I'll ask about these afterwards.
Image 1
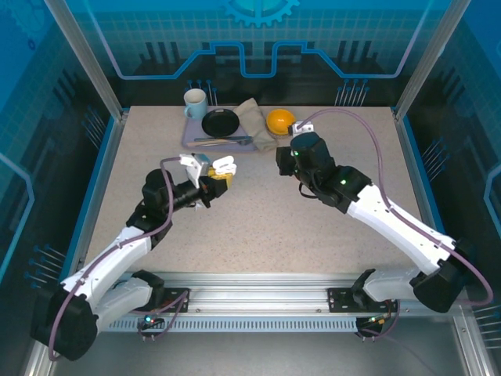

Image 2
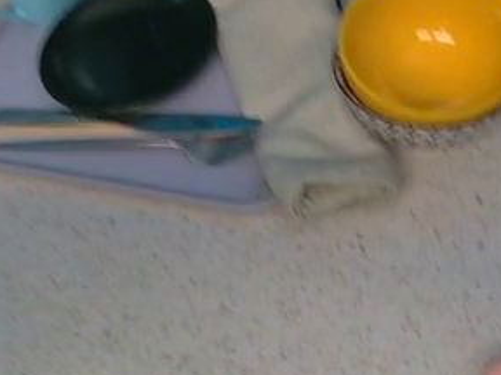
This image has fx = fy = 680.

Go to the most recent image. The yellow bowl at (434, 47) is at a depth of 45 cm.
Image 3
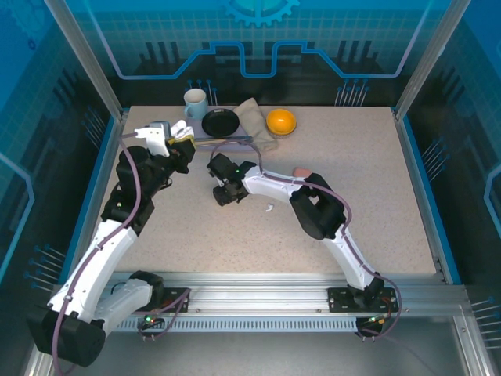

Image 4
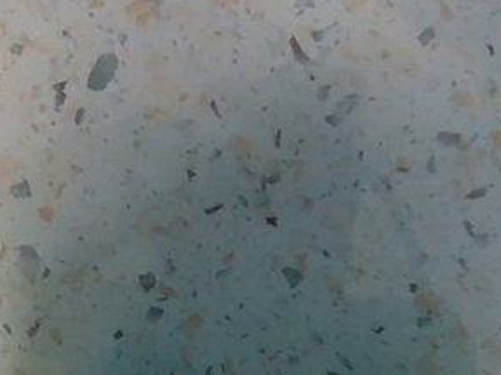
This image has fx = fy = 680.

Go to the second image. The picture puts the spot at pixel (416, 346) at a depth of 40 cm.
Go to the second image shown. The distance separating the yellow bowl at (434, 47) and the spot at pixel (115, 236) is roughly 25 cm.
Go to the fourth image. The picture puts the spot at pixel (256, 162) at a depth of 9 cm.
